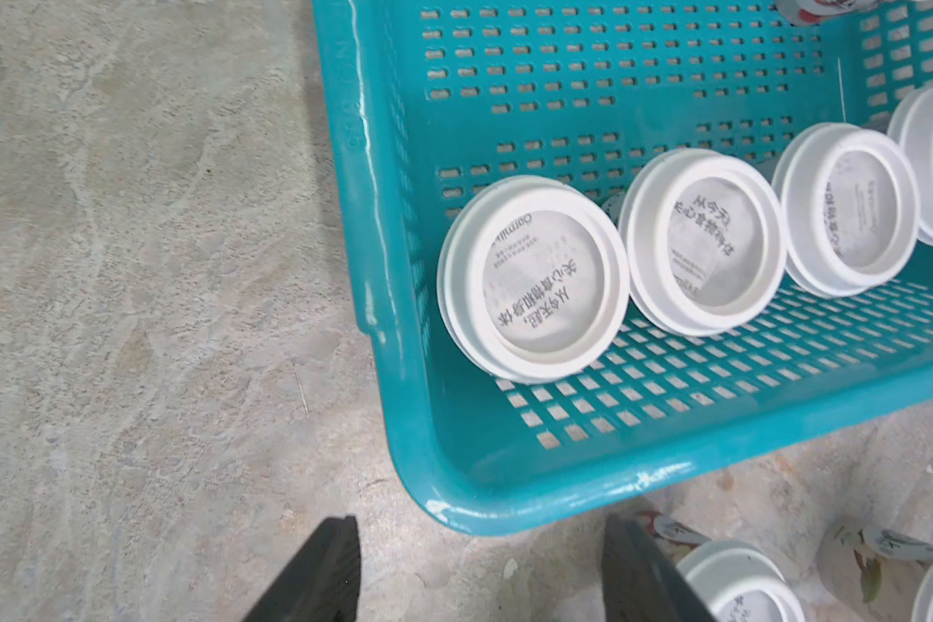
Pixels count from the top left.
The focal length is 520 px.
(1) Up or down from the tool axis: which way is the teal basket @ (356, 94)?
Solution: up
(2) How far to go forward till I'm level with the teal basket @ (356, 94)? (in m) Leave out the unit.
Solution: 0.079
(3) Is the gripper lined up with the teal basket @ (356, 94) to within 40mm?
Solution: no
